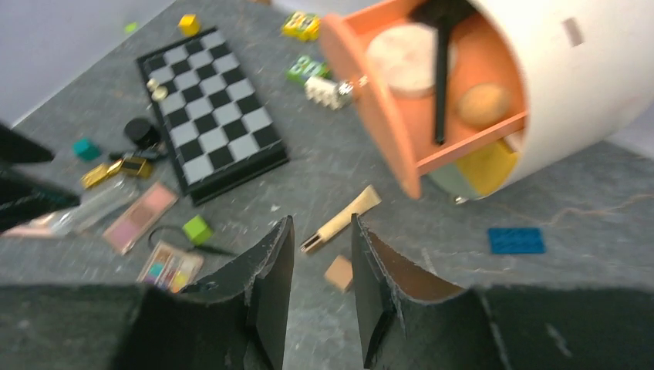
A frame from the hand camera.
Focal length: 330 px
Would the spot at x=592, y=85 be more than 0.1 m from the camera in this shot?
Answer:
yes
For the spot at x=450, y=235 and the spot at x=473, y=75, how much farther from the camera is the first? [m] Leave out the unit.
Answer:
0.116
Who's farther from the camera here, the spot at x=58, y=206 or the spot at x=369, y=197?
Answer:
spot at x=369, y=197
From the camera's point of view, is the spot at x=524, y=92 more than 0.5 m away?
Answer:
no
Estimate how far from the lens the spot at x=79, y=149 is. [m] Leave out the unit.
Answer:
0.523
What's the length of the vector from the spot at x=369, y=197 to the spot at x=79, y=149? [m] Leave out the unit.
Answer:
0.462
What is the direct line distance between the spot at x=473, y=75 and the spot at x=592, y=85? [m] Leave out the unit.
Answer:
0.095
